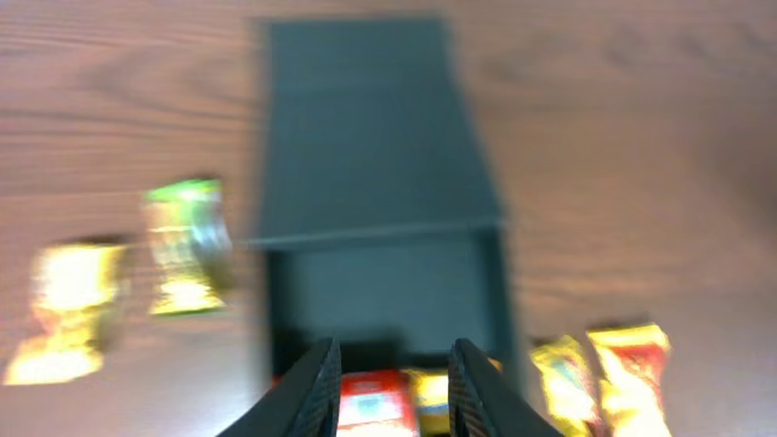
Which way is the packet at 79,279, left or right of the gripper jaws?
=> left
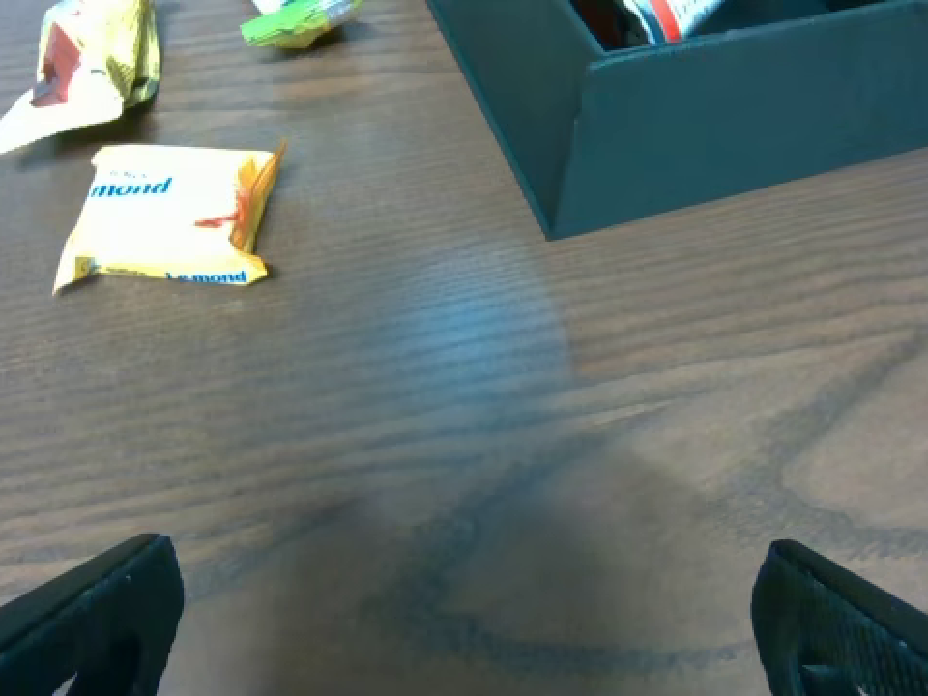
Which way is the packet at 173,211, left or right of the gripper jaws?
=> left
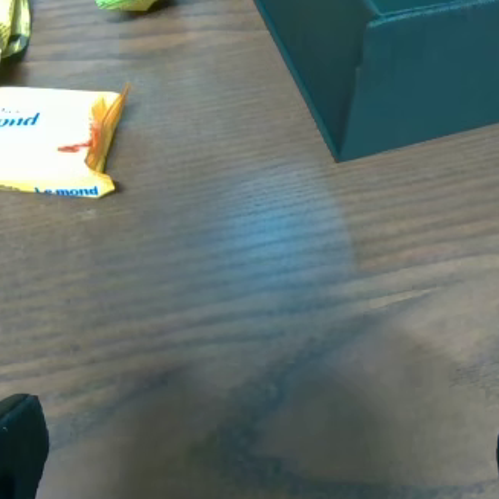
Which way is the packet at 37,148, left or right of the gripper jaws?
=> left
